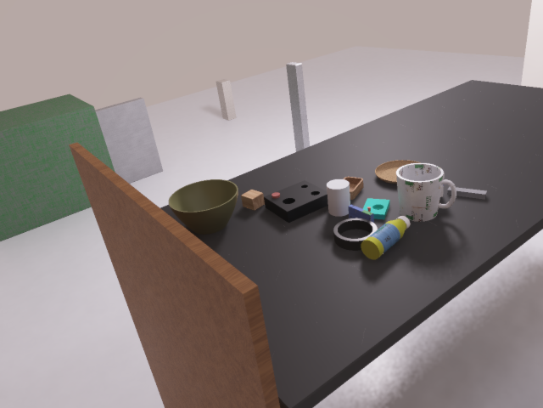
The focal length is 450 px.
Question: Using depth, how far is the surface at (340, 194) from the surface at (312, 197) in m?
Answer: 0.09 m

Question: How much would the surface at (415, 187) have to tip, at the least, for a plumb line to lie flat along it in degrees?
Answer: 3°

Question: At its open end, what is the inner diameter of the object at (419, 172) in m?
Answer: 0.09 m

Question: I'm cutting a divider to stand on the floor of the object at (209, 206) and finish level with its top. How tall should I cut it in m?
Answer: 0.08 m

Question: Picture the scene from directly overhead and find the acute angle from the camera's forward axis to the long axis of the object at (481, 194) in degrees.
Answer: 55°

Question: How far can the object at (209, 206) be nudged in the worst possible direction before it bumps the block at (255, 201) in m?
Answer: 0.04 m

